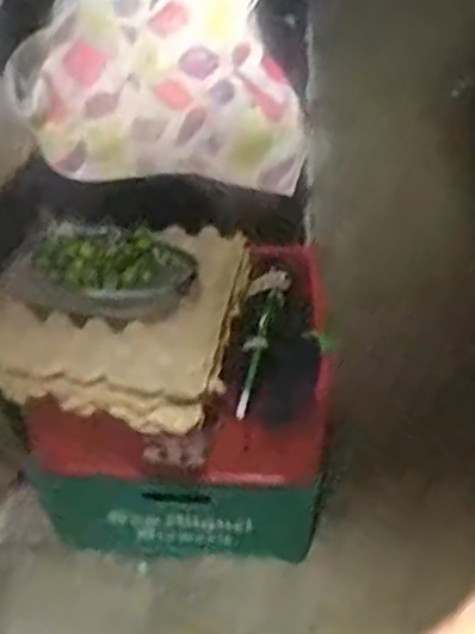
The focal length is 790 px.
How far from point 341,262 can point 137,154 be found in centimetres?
62.2

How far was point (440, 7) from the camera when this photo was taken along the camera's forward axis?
1.63 m

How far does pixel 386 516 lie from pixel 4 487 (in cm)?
75.2

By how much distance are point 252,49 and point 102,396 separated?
499 mm

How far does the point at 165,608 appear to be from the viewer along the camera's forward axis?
1306 mm

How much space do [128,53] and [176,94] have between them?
8.4 cm

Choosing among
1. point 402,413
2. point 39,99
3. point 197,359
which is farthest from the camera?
point 402,413

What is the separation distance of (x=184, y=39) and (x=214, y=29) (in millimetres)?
44

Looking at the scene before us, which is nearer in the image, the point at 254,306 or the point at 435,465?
the point at 254,306

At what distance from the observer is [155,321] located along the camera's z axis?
1.10 meters

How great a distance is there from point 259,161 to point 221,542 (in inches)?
25.38

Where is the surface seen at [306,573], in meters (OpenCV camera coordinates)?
(0.117, 0.434, 1.366)

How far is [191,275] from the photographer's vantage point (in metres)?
1.10

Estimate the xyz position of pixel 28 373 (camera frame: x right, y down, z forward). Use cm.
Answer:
(-26.9, 7.1, 103.2)

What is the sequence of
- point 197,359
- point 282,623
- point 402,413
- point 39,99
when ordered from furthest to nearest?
point 402,413, point 282,623, point 197,359, point 39,99

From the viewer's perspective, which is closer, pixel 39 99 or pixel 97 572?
pixel 39 99

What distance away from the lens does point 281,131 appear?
1008mm

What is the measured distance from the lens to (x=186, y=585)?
1.32m

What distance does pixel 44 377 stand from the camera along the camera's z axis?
1.04 m

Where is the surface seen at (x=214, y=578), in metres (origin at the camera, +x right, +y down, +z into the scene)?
(-0.038, 0.431, 1.335)

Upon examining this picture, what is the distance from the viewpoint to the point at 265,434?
1155 millimetres

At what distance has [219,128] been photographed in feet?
3.21

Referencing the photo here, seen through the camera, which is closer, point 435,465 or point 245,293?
point 245,293
